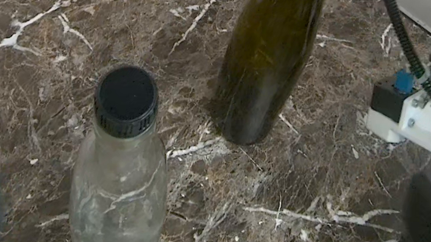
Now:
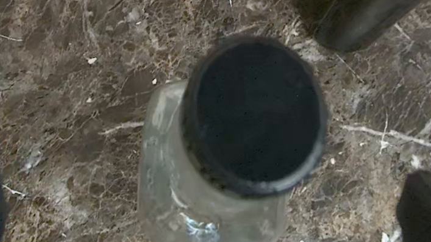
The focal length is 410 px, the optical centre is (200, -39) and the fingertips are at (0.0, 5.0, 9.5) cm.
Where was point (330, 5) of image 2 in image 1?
[230, 105]
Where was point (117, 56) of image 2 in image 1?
[56, 157]
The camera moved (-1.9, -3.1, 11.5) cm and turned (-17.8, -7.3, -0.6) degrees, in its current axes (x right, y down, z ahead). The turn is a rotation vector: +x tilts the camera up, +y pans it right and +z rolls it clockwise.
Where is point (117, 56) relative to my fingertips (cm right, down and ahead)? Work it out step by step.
In image 1: (56, 157)
Lens distortion: small, but non-square pixels can throw off triangulation
Estimated depth ≈ 35.4 cm
Right of the camera ≈ -7.1 cm
Down from the camera ≈ 7.7 cm
Offset = (right, down, depth) − fingertips = (-7.1, 7.7, 35.4) − (0.0, 5.0, 9.5) = (-7.1, 2.7, 25.9) cm
Is that point where the fingertips would close? no
